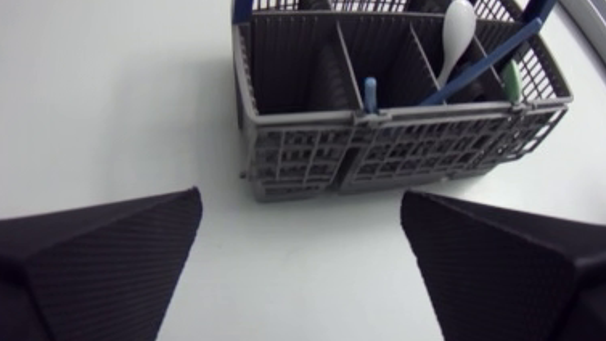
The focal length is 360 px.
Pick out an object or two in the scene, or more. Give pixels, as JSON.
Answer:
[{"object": "basket", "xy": [401, 105]}]

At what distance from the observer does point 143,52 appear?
0.317 m

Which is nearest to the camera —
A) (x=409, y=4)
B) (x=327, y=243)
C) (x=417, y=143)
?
(x=417, y=143)

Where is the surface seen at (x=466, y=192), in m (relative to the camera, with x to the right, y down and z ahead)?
(0.141, 0.023, 0.293)

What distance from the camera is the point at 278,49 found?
217mm

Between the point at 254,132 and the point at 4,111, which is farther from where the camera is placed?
the point at 4,111

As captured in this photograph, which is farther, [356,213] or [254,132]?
[356,213]

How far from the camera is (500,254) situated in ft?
0.222

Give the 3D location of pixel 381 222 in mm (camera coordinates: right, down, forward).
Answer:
(60, 41, 275)

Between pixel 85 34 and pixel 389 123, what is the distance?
331 mm

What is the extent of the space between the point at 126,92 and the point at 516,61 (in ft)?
1.105

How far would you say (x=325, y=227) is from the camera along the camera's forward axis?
268mm

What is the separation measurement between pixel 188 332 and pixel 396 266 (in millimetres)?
154

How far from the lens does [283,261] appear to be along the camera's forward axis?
0.254 metres

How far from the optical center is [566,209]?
0.967 feet

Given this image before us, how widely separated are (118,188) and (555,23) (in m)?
0.612

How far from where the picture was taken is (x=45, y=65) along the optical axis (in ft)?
0.974

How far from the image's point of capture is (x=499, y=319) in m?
0.067
